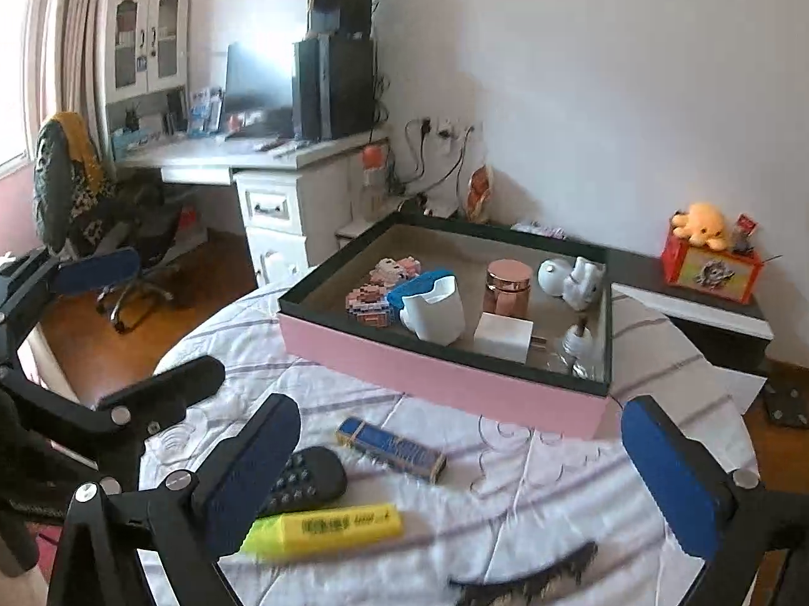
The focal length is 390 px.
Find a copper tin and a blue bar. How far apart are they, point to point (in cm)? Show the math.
Copper tin: pixel (508, 285), depth ≈ 36.4 cm
Blue bar: pixel (390, 448), depth ≈ 24.4 cm
Offset across the image ≈ 14.6 cm
Depth offset = 36.4 − 24.4 = 12.0 cm
Straight-line distance = √(offset across the image² + depth offset²) = √(14.6² + 12.0²) = 18.9 cm
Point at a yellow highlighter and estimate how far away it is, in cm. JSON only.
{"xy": [323, 530], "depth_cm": 18.4}
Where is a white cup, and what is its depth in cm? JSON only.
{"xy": [433, 309], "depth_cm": 32.4}
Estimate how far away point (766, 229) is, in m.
1.06
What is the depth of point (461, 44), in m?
1.16
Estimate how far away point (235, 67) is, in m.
1.31
